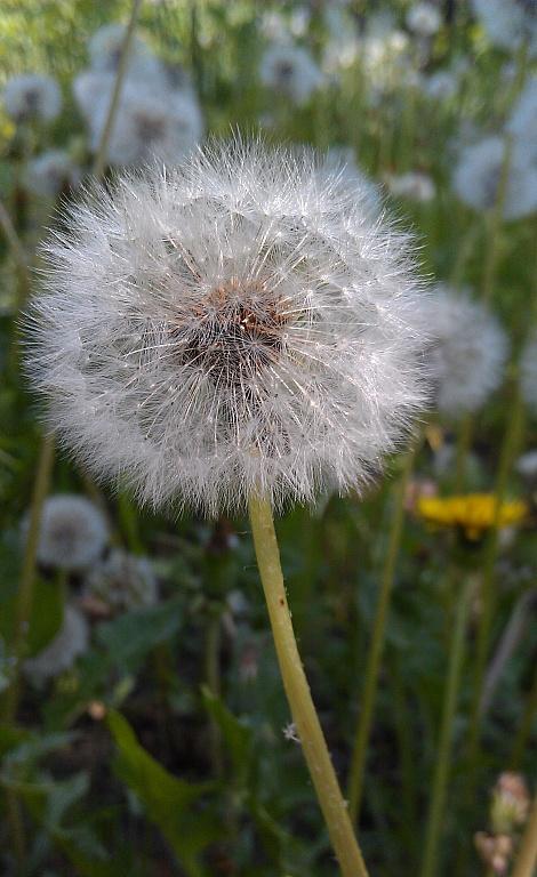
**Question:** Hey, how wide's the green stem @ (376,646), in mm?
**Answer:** It's about 3 mm across.

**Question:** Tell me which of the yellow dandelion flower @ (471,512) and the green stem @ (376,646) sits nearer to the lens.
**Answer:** Looks like the green stem.

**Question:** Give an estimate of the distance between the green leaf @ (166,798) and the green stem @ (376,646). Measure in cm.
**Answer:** Somewhere around 8.1 cm.

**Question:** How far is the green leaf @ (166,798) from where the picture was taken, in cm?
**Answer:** Roughly 40.8 cm from the viewpoint.

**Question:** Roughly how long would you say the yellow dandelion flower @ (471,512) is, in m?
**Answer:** Probably 0.039 m.

